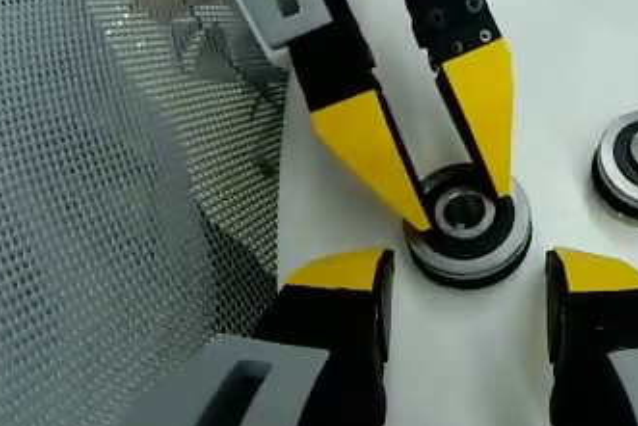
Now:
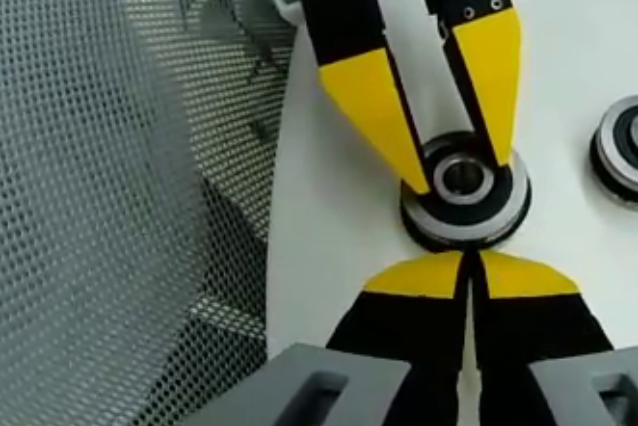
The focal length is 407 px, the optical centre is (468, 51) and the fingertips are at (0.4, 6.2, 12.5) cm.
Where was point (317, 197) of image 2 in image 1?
[322, 240]
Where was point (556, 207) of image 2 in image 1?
[561, 230]
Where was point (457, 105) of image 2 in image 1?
[454, 137]
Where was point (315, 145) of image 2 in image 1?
[315, 188]
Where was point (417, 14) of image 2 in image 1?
[407, 48]
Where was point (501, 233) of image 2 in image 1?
[507, 264]
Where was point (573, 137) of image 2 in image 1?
[574, 158]
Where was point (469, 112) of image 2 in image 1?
[466, 145]
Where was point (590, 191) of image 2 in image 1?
[595, 212]
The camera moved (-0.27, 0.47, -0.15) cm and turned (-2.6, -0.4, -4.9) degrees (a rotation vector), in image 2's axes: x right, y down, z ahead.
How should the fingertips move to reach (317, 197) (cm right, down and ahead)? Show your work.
Same point in image 1: (322, 240)
Lens distortion: too large to triangulate
Estimated depth ≈ 14.1 cm
Right of the camera ≈ -5.8 cm
Down from the camera ≈ 5.6 cm
From the fingertips = (right, down, depth) - fingertips = (-5.8, 5.6, 14.1) - (0.4, 6.2, 12.5) = (-6.2, -0.6, 1.6) cm
Between the fingers? no
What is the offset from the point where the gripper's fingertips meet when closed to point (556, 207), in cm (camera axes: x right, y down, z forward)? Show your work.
Same point in image 1: (561, 230)
Lens distortion: too large to triangulate
Estimated depth ≈ 13.6 cm
Right of the camera ≈ 3.1 cm
Down from the camera ≈ 5.6 cm
From the fingertips = (right, down, depth) - fingertips = (3.1, 5.6, 13.6) - (0.4, 6.2, 12.5) = (2.7, -0.6, 1.1) cm
Between the fingers? maybe
